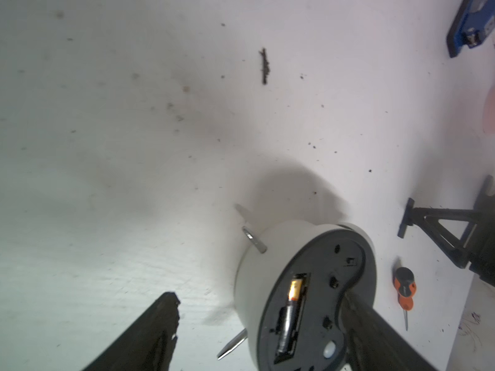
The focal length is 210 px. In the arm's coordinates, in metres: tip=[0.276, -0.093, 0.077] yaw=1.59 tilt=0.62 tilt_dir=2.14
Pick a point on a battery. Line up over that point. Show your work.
Battery: pixel (291, 310)
Going straight down, the gripper lands at: (211, 242)
Error right in the image ≈ 0.035 m
Error up in the image ≈ -0.033 m
Image right, in the arm's axes = (cos(yaw), sin(yaw)) = (cos(1.59), sin(1.59)) = (-0.019, 1.000)
Image up, in the arm's axes = (-sin(yaw), cos(yaw)) = (-1.000, -0.019)
Move = error right × image right + error up × image up = 0.035 × (-0.019, 1.000) + (-0.033) × (-1.000, -0.019) = (0.032, 0.036) m
New position = tip + move = (0.276, -0.093) + (0.032, 0.036) = (0.308, -0.057) m
Length of the move = √(0.032² + 0.036²) = 0.048 m
Lined up before the move (within 0.02 m)? 0.048 ≥ 0.02, so no
